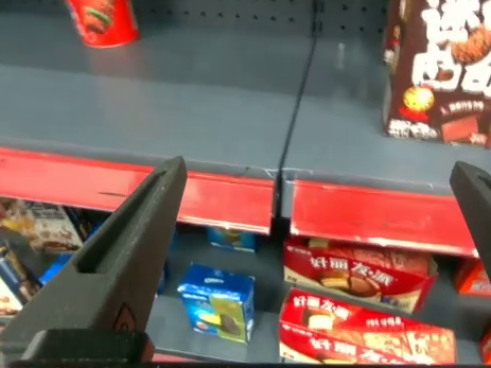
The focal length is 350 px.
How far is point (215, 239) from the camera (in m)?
0.706
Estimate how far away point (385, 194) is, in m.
0.244
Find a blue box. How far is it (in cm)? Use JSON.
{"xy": [230, 239], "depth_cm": 69.5}
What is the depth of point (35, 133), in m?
0.286
